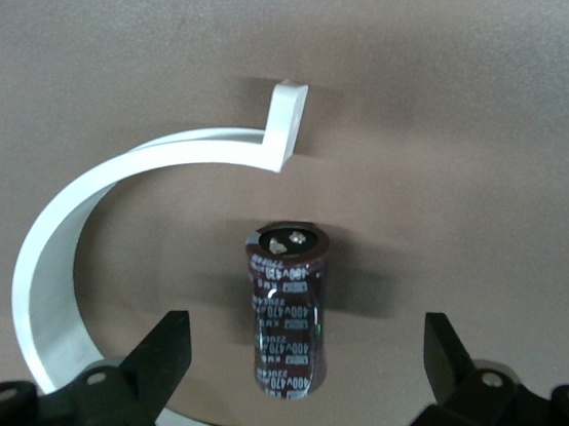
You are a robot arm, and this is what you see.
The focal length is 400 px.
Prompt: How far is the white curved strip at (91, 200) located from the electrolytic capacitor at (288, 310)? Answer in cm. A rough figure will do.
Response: 8

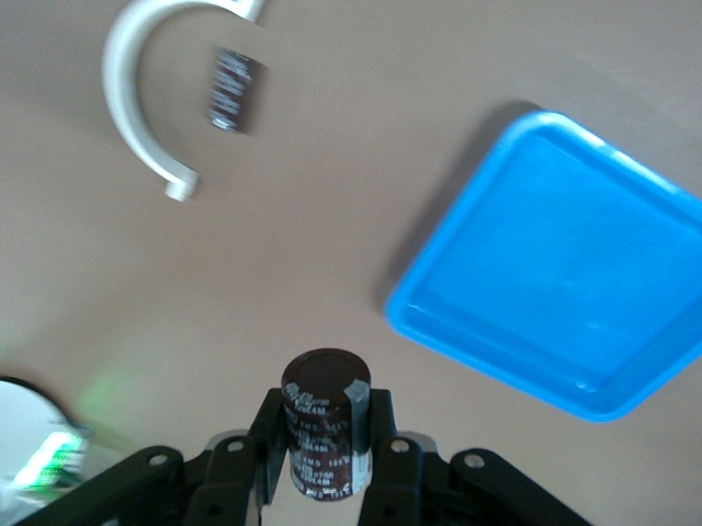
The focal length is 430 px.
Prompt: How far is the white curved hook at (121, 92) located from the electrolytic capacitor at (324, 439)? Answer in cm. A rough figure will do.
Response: 37

